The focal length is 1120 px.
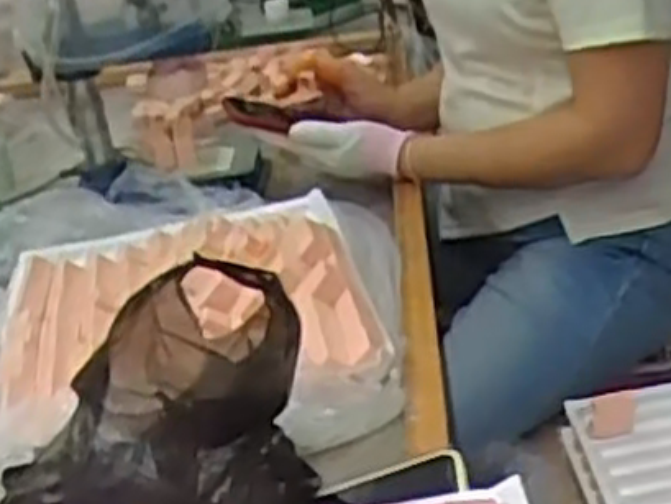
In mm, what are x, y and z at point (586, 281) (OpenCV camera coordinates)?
(263, 31, 1155)

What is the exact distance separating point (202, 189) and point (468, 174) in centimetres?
29.3

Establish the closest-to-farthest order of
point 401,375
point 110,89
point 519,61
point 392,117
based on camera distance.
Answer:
point 401,375
point 519,61
point 392,117
point 110,89

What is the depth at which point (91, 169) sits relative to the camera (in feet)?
4.370

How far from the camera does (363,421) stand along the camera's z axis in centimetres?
77.7

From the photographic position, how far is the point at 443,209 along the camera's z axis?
4.096ft

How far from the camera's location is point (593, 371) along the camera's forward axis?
119.4 centimetres

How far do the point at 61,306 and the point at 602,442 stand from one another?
1.638ft

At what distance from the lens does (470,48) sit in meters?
1.183

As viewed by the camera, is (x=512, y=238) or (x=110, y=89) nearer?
(x=512, y=238)

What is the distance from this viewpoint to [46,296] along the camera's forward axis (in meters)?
1.017

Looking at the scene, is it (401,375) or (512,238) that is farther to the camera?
(512,238)

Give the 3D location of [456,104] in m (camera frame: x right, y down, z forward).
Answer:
(0.137, -0.166, 1.256)

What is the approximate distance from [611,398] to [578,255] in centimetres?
18.8

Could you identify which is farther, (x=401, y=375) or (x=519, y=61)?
(x=519, y=61)

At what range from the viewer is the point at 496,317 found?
1152 millimetres

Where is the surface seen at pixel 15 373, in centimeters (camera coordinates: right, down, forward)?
(-25.3, 9.7, 92.1)

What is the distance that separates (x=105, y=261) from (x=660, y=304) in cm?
58.6

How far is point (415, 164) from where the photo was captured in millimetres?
1182

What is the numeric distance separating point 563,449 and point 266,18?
108.8 centimetres

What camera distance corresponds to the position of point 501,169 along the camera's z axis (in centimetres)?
117.7

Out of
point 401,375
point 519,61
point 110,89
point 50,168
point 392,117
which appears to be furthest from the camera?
point 110,89

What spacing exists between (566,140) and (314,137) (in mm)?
266
